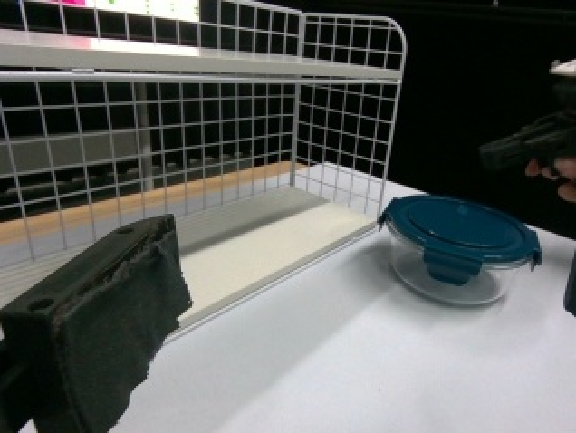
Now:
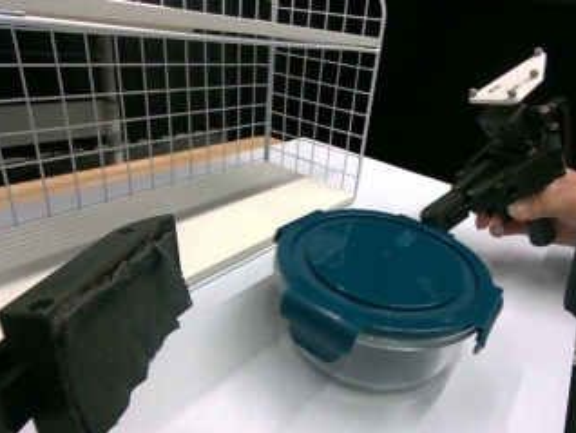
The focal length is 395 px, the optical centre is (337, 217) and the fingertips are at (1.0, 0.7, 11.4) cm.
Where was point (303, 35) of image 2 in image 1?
[327, 72]
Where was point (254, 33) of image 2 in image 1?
[281, 73]
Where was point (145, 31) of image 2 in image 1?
[185, 77]
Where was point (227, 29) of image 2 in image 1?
[256, 71]
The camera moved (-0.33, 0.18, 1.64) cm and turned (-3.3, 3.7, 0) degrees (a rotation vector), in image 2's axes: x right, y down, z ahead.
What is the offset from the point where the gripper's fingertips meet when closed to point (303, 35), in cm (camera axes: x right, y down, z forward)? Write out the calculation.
Match in image 1: (327, 72)
Lens distortion: small, but the shift is too small to rely on once the turn is undone
Depth ≈ 32.7 cm
Right of the camera = (x − centre x) × depth ÷ focal length = (303 − 337) × 32.7 ÷ 395 = -2.8 cm
Down from the camera = (y − centre y) × depth ÷ focal length = (35 − 217) × 32.7 ÷ 395 = -15.1 cm
Offset = (right, down, depth) − fingertips = (-2.8, -15.1, 32.7) − (1.0, 0.7, 11.4) = (-3.8, -15.8, 21.3) cm
Between the fingers? no
